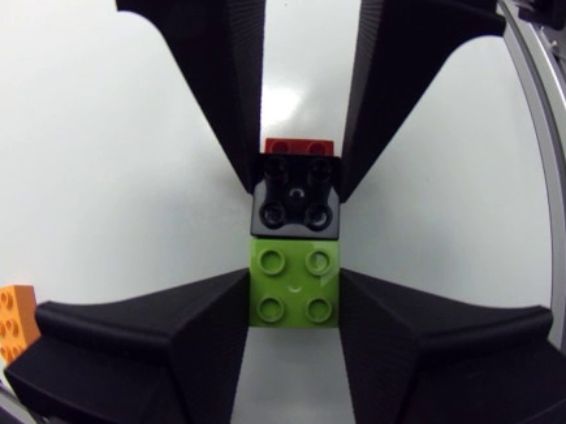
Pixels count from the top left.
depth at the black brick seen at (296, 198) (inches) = 4.4
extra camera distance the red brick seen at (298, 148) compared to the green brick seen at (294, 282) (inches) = 0.8
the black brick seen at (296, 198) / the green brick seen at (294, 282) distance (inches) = 1.2
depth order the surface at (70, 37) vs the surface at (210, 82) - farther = surface at (70, 37)
